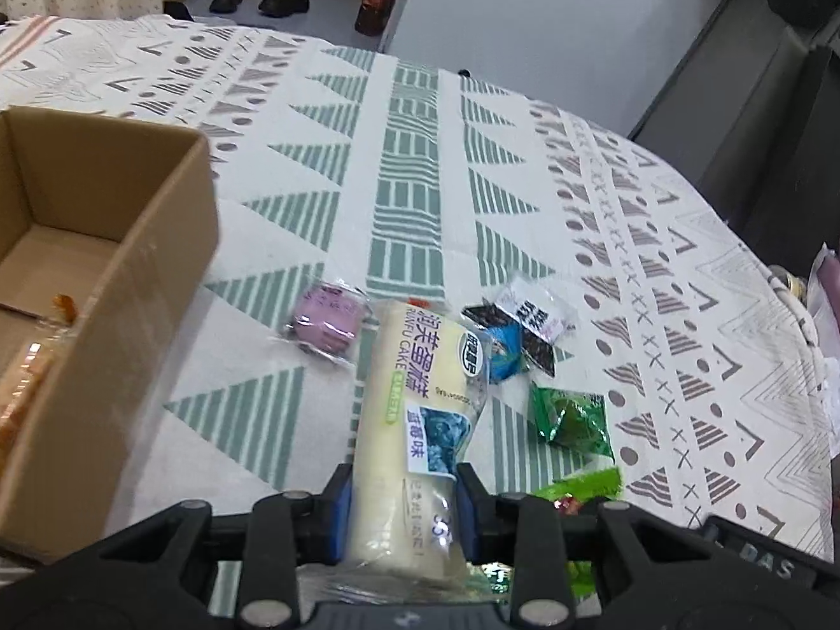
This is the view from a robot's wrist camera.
(1) From the camera's view, can you rule out the rounded purple snack being to the left of the black-and-white packet @ <529, 317>?
Solution: No
(2) If someone named the wrong side of the rounded purple snack for the dark green foil packet @ <571, 424> from the camera's view, which side would the error say: right or left?
Solution: Left
(3) If you crop this photo from the top edge downward, is the dark green foil packet @ <571, 424> the last of the two to be cut away, compared with the rounded purple snack?
Solution: Yes
(4) Moving the center of a region of interest from the dark green foil packet @ <571, 424> over to the long cream cake pack, is the horizontal move to the left or right?
Solution: Left
